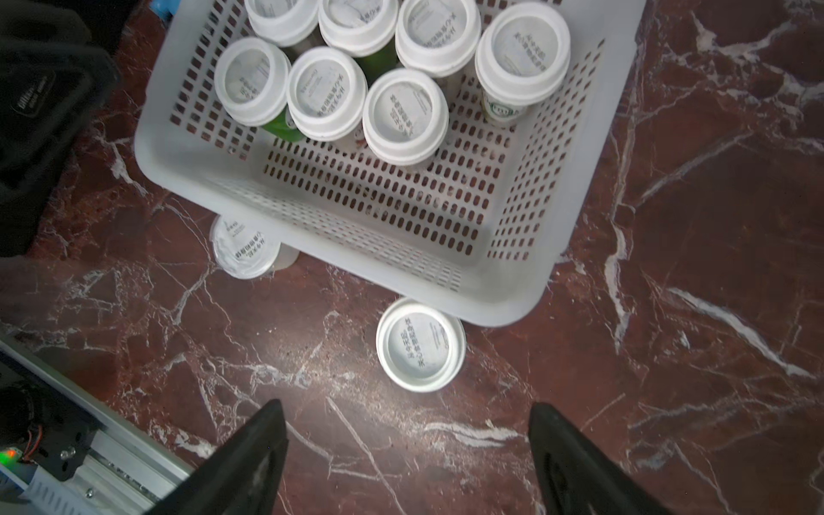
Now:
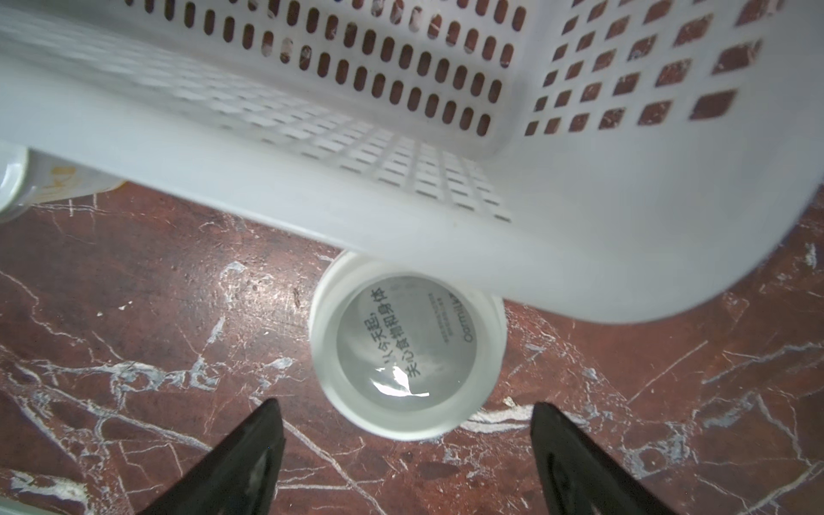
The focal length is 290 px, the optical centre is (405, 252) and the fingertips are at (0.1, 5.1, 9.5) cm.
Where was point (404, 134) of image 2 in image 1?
[427, 252]
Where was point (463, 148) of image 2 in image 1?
[458, 260]
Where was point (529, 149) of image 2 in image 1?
[486, 263]
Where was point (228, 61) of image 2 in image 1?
[350, 216]
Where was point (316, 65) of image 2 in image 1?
[389, 219]
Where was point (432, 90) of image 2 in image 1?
[443, 232]
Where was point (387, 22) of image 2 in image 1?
[423, 203]
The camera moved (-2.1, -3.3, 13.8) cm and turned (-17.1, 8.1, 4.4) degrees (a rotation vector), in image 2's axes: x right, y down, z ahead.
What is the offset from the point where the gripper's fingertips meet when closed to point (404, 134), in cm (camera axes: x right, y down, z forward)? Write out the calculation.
Match in image 1: (427, 252)
Lens distortion: small, but non-square pixels can throw off triangulation
Depth by eye ≈ 15.1 cm
Right of the camera ≈ 0.0 cm
Down from the camera ≈ -5.8 cm
From the fingertips = (right, down, depth) - fingertips = (0.0, -5.8, 15.1) - (0.1, 5.1, 9.5) = (-0.1, -10.9, 5.6) cm
Between the fingers? no
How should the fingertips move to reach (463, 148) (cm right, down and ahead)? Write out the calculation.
Match in image 1: (458, 260)
Lens distortion: small
With the camera's turn undone = (458, 260) rotated by (17.1, -8.1, -4.4) degrees = (414, 169)
Disparity in x = 414 - 463 = -49 px
Pixels from centre = 414 - 405 = 9 px
Depth = (focal length · move right - pixels from centre · move ahead) / disparity = (290 · (-2.1) - 9 · 13.8) / (-49) = (-609 - 124.2) / (-49) = -733.2 / (-49) = 15.0 cm
Right of the camera ≈ 3.0 cm
Down from the camera ≈ -5.0 cm
From the fingertips = (right, down, depth) - fingertips = (3.0, -5.0, 15.0) - (0.1, 5.1, 9.5) = (2.9, -10.1, 5.5) cm
Between the fingers? no
